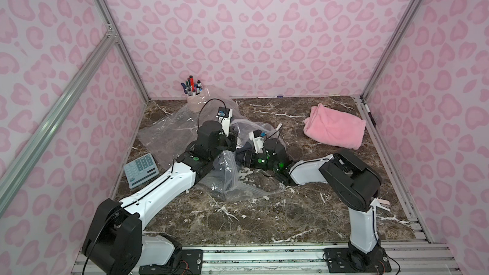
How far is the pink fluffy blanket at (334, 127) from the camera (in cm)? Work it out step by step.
Real size ≈ 25.4 cm
Edge pixels: (307, 117), (362, 137)
Size in pixels = √((362 - 307)² + (137 - 117)²) = 59 px
Focal length ≈ 230 px
Distance = focal length · real size / size in pixels = 230 · 25.4 / 59 = 99.0 cm
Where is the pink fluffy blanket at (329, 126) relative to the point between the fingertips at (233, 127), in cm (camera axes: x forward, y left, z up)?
22.2, -43.4, -0.5
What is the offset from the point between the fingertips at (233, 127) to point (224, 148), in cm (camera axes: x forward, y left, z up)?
-15.7, 2.0, -5.4
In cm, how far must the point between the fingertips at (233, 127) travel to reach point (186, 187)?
32.0
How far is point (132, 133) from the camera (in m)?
1.151
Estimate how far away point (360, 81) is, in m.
1.195
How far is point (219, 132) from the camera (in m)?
0.639
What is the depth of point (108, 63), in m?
0.947
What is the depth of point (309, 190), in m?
0.905
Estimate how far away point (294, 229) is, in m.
0.816
